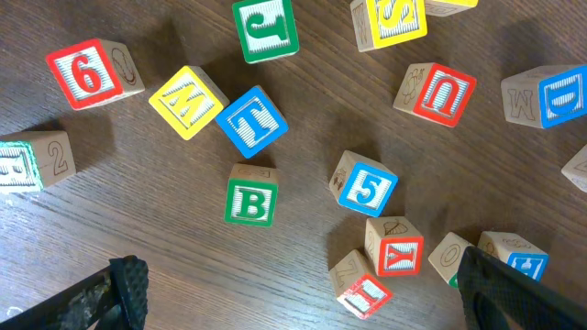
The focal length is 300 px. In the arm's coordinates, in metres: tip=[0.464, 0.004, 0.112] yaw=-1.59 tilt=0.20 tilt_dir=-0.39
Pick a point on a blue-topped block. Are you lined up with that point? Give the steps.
Blue-topped block: pixel (251, 122)
Going straight down, the gripper lands at: (280, 173)
Gap right in the image ≈ -0.017 m
Gap up in the image ≈ 0.037 m
Image right, in the arm's axes = (cos(yaw), sin(yaw)) = (cos(-1.59), sin(-1.59)) = (-0.019, -1.000)
Image up, in the arm's axes = (-sin(yaw), cos(yaw)) = (1.000, -0.019)
Move = gap right * image right + gap up * image up = -0.017 * (-0.019, -1.000) + 0.037 * (1.000, -0.019) = (0.037, 0.016) m
Target = tip + move = (0.464, 0.004) + (0.037, 0.016) = (0.501, 0.020) m
Length of the move = sqrt(0.037^2 + 0.016^2) = 0.040 m
Lined up (within 0.02 m)? 0.040 >= 0.02, so no
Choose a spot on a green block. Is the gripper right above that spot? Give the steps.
Green block: pixel (263, 16)
Going straight down, the gripper lands at: (280, 173)
Gap right in the image ≈ -0.009 m
Gap up in the image ≈ 0.091 m
Image right, in the arm's axes = (cos(yaw), sin(yaw)) = (cos(-1.59), sin(-1.59)) = (-0.019, -1.000)
Image up, in the arm's axes = (-sin(yaw), cos(yaw)) = (1.000, -0.019)
Move = gap right * image right + gap up * image up = -0.009 * (-0.019, -1.000) + 0.091 * (1.000, -0.019) = (0.091, 0.007) m
Target = tip + move = (0.464, 0.004) + (0.091, 0.007) = (0.555, 0.011) m
Length of the move = sqrt(0.091^2 + 0.007^2) = 0.091 m
Lined up (within 0.02 m)? 0.091 >= 0.02, so no
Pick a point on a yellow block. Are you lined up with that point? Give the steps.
Yellow block: pixel (186, 102)
Going straight down, the gripper lands at: (280, 173)
Gap right in the image ≈ -0.052 m
Gap up in the image ≈ 0.047 m
Image right, in the arm's axes = (cos(yaw), sin(yaw)) = (cos(-1.59), sin(-1.59)) = (-0.019, -1.000)
Image up, in the arm's axes = (-sin(yaw), cos(yaw)) = (1.000, -0.019)
Move = gap right * image right + gap up * image up = -0.052 * (-0.019, -1.000) + 0.047 * (1.000, -0.019) = (0.048, 0.051) m
Target = tip + move = (0.464, 0.004) + (0.048, 0.051) = (0.512, 0.055) m
Length of the move = sqrt(0.048^2 + 0.051^2) = 0.070 m
Lined up (within 0.02 m)? 0.070 >= 0.02, so no
